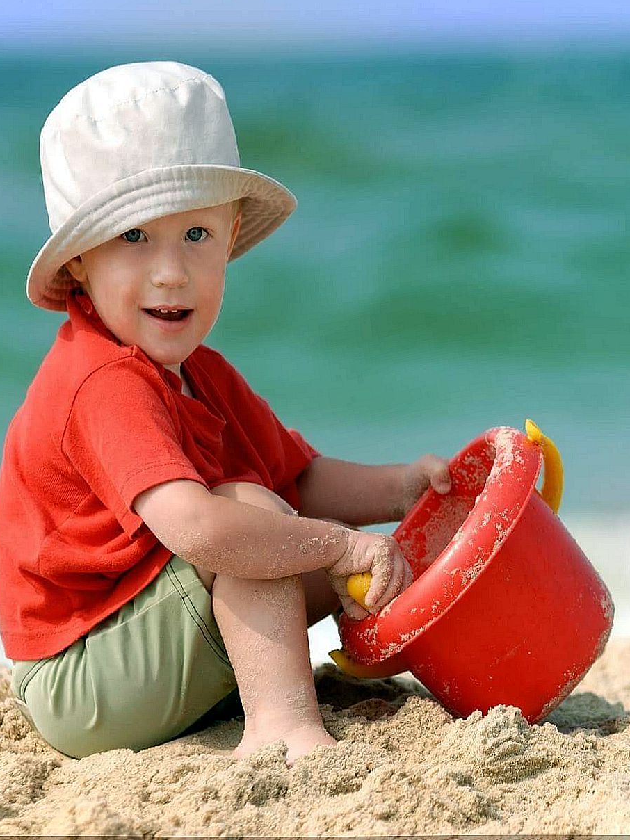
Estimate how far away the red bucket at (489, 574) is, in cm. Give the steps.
Edge pixels: (527, 430), (372, 678)
Physical span: about 24.8 cm
Span in pixels = sqrt((527 - 372)^2 + (678 - 430)^2) = 292 px
Focal length: about 4060 px
Depth = focal length * physical span / span in pixels = 4060 * 24.8 / 292 = 344.8 cm
